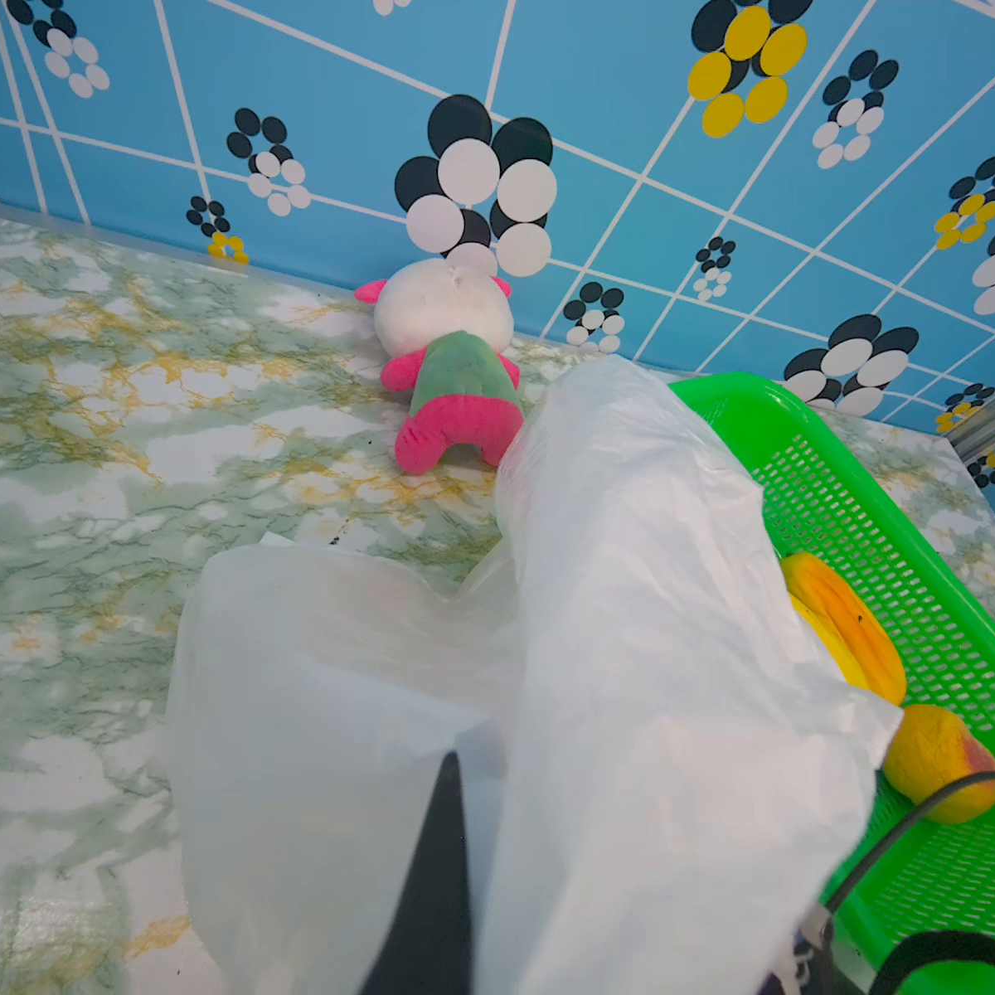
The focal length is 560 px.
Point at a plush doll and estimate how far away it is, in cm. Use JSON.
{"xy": [442, 308], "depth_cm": 45.9}
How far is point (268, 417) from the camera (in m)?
0.443
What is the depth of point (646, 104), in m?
0.462
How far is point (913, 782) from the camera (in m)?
0.393
